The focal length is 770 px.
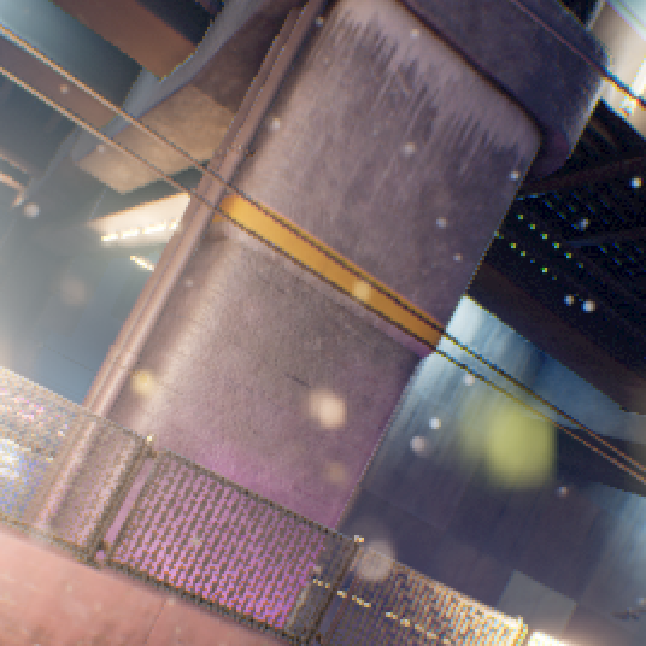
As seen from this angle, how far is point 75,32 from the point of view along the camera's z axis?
16.8 meters

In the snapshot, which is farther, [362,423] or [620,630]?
[620,630]

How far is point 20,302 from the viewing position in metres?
36.0

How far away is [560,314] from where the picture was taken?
16604 millimetres

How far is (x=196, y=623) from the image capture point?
274 inches

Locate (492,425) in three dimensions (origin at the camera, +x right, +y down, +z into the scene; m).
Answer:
(4.77, 3.08, 22.97)

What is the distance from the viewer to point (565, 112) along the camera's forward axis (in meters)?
10.6

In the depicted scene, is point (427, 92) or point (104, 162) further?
point (104, 162)

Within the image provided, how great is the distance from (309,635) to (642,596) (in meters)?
22.5

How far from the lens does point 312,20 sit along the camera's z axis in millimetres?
9430

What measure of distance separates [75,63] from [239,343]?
35.9 feet

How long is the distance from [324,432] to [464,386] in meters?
13.6

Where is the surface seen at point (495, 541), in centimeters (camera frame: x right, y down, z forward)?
(500, 661, 2334)

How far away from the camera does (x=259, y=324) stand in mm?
8895

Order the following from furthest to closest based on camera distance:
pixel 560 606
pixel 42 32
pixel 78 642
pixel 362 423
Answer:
pixel 560 606
pixel 42 32
pixel 362 423
pixel 78 642

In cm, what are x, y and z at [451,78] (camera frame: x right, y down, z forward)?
(146, -287, 985)

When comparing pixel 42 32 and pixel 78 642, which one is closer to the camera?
pixel 78 642

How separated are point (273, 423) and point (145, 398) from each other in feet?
5.11

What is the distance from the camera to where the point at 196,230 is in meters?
8.89

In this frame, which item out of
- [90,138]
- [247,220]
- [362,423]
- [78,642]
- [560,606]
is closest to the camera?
[78,642]

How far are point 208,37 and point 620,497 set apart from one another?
20.1 meters

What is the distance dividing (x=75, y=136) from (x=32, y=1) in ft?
25.7

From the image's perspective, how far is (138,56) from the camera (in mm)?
13924
